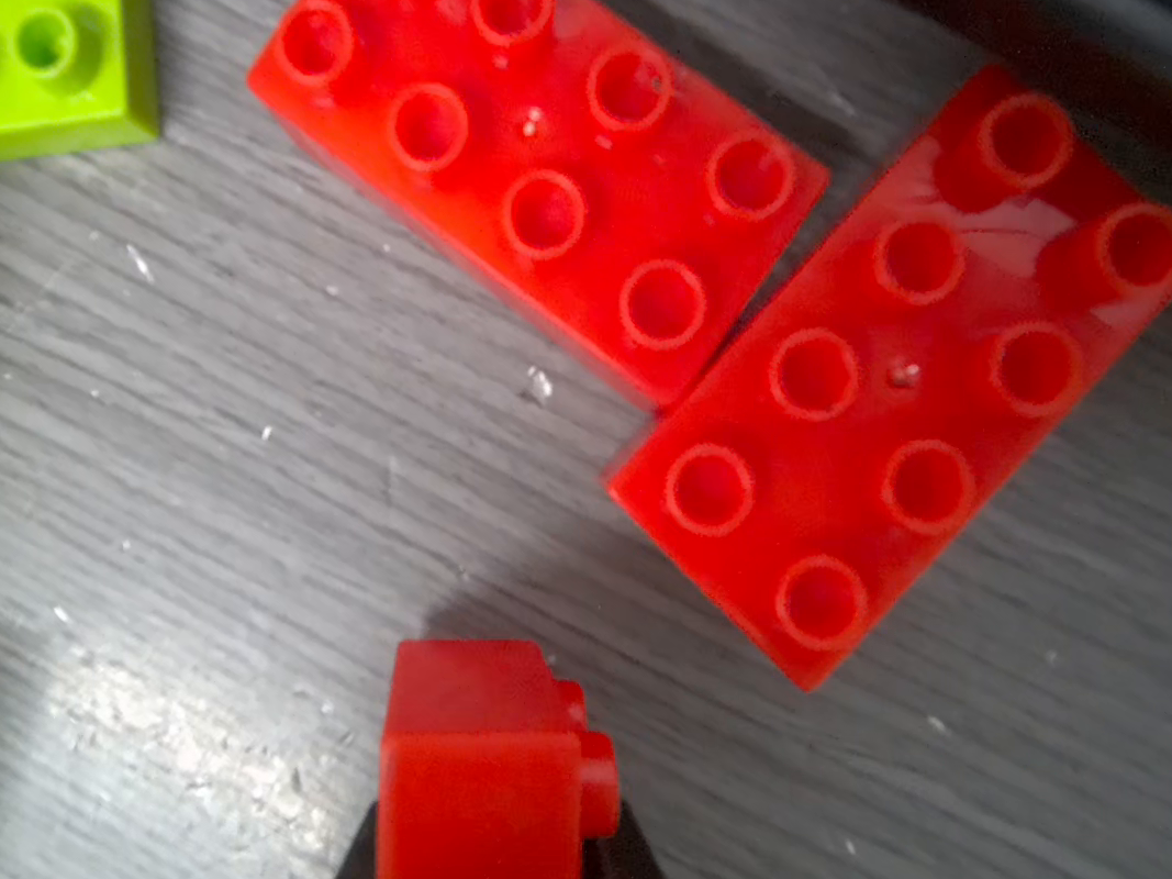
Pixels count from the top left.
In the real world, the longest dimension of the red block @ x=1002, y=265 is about 2.5 inches.
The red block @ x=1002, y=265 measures 1.2 inches across.
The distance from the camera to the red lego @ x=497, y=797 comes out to 2.6 inches.
